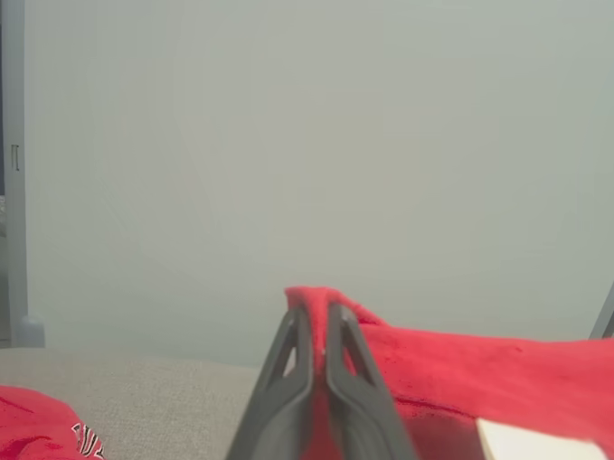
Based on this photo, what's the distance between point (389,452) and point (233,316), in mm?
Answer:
668 mm
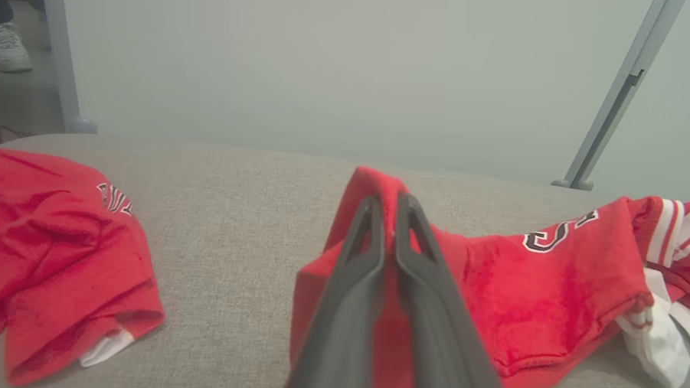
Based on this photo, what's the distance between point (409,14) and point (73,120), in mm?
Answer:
572 mm
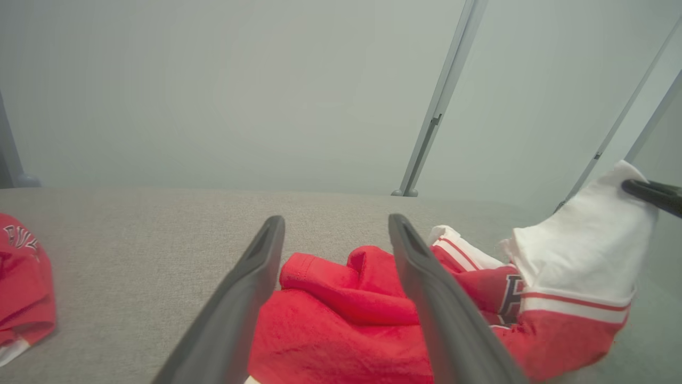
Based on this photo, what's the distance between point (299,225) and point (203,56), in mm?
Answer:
428 mm
